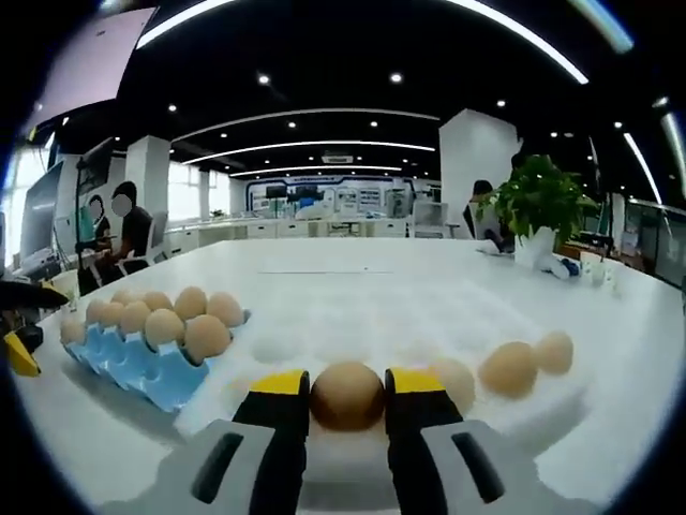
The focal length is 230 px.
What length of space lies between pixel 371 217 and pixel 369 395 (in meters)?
3.211

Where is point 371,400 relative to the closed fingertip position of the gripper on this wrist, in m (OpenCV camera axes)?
(0.000, 0.005, -0.039)

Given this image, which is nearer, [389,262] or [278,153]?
[389,262]

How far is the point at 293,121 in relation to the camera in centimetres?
380.9

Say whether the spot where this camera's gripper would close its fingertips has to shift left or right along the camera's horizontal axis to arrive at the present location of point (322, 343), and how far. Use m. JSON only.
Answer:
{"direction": "left", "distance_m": 0.030}

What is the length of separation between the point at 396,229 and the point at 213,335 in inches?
107.84

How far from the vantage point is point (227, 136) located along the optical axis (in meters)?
3.980

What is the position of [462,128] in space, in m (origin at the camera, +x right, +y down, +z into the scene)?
(1.828, -2.183, 2.745)

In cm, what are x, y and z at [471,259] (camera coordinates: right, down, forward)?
(37.8, -2.2, 61.6)

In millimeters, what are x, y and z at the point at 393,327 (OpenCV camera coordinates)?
(42, 55, 193)

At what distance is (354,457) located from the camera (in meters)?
0.074

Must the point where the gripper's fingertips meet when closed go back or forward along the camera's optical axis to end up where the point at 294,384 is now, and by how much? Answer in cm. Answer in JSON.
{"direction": "back", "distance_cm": 4.1}

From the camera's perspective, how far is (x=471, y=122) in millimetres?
2549

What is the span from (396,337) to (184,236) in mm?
3400

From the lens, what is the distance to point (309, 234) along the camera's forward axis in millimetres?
2762

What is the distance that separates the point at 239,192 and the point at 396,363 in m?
6.435

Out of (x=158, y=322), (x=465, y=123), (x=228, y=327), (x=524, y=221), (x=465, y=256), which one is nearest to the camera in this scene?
(x=158, y=322)

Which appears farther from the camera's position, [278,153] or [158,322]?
[278,153]

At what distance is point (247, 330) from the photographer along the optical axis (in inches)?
7.05

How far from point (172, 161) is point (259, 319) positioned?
6.482 m

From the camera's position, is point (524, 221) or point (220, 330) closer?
point (220, 330)

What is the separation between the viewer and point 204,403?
90mm

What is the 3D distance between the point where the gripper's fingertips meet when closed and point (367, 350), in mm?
34

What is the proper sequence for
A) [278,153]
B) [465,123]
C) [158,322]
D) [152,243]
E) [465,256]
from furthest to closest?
[278,153] > [465,123] > [152,243] > [465,256] > [158,322]

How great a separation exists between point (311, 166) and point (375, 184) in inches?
67.43

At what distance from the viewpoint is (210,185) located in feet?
16.903

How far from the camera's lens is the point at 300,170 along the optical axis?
541.4 centimetres
